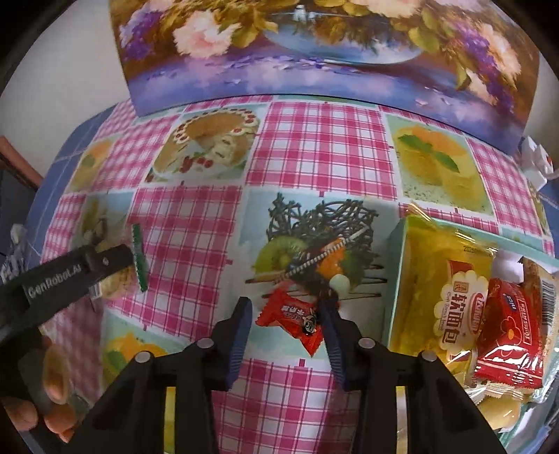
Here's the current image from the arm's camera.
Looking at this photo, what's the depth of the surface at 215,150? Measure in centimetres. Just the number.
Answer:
18.5
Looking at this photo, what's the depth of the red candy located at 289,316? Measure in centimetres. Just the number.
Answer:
12.9
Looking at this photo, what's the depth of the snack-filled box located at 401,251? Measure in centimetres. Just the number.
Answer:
10.5
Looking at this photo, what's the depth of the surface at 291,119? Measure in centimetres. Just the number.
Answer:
18.9
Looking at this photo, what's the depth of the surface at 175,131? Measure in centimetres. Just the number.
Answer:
20.7
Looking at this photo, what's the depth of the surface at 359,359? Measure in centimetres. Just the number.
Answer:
7.0
